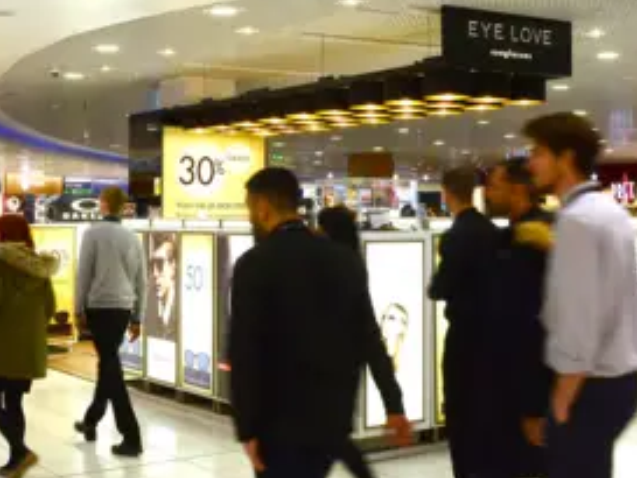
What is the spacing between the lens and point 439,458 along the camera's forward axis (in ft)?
21.7

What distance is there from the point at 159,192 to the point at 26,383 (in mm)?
8548

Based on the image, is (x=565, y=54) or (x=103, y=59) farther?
(x=103, y=59)

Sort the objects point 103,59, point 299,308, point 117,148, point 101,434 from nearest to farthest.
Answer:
1. point 299,308
2. point 101,434
3. point 103,59
4. point 117,148

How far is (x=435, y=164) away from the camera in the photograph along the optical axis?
2922cm

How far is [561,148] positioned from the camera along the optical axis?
316cm

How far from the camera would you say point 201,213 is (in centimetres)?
1434

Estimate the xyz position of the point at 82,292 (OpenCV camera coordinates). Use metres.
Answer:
(-1.46, 0.33, 6.53)

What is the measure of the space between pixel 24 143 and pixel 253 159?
10550 mm

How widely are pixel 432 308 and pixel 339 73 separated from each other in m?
7.74

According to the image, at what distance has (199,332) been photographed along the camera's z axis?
799 cm

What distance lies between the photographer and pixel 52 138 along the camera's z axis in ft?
72.8

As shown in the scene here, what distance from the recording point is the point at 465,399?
4133 millimetres

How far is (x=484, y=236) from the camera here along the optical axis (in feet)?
13.7

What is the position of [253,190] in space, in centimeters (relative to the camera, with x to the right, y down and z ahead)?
(-21, -16, 338)

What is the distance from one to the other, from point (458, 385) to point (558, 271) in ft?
4.27

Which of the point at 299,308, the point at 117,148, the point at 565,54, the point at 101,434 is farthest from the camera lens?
the point at 117,148

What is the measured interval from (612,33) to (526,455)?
7.79 m

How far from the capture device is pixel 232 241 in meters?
7.61

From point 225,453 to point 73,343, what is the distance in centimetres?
576

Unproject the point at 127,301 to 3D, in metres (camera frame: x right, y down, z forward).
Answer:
(-1.20, 0.39, 6.61)

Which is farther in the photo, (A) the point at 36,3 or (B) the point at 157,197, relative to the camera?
(B) the point at 157,197

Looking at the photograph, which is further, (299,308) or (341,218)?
(341,218)
